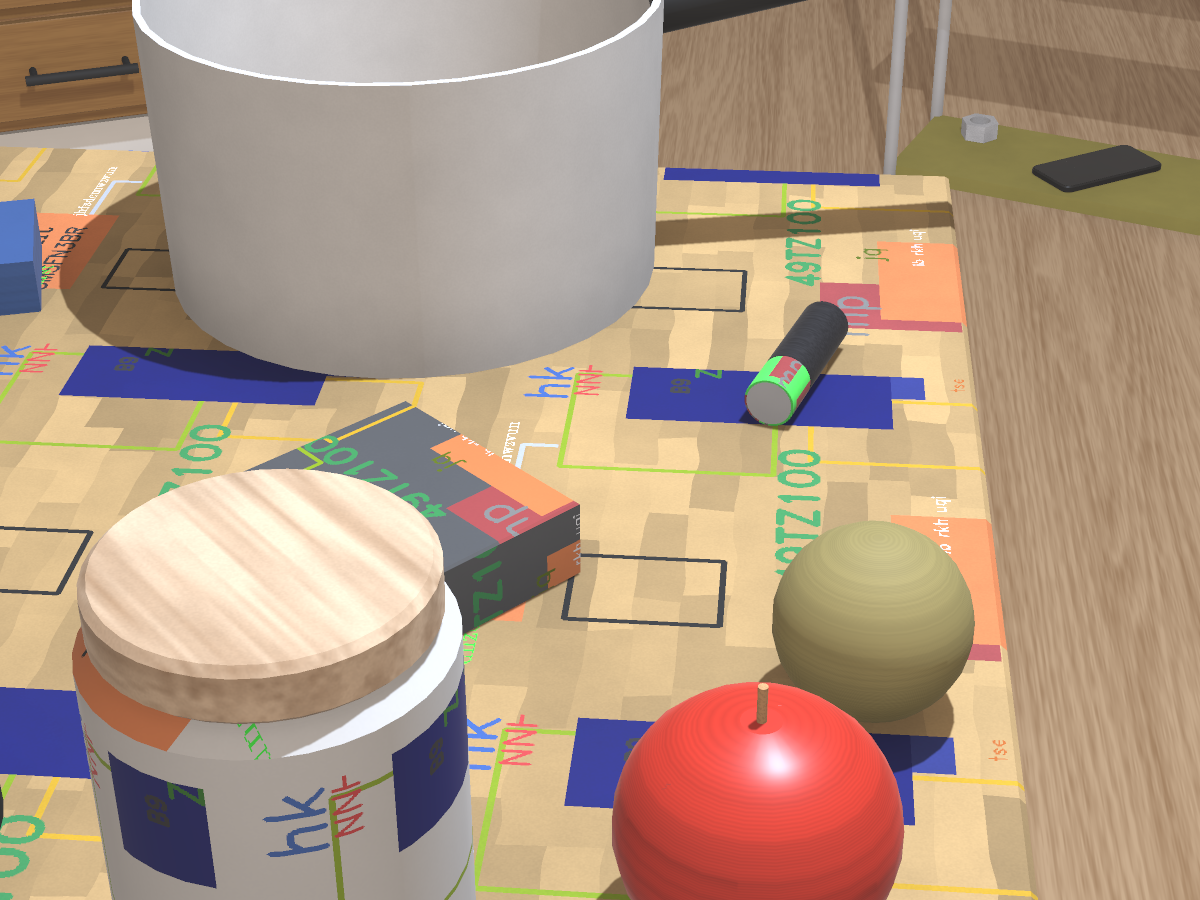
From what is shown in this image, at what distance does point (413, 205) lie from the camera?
0.73 metres

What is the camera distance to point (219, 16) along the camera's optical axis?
2.792 feet

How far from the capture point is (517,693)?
608mm

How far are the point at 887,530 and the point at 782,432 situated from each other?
15.8cm

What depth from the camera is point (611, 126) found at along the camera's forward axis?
2.480 feet

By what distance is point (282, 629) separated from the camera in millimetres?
427

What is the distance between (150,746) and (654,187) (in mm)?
437

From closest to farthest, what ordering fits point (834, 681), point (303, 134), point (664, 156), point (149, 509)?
point (149, 509), point (834, 681), point (303, 134), point (664, 156)

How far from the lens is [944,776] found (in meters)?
0.57

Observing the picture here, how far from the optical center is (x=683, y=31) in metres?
2.87

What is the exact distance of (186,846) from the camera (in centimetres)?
43.8

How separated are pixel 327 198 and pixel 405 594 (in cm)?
32.0

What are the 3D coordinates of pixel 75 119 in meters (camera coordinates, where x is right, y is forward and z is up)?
(-0.574, 2.282, 0.361)

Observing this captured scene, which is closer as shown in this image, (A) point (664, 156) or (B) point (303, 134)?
(B) point (303, 134)

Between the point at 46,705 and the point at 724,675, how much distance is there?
19.7cm

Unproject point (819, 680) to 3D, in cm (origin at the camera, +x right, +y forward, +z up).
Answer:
(6.0, 57.1, -6.3)
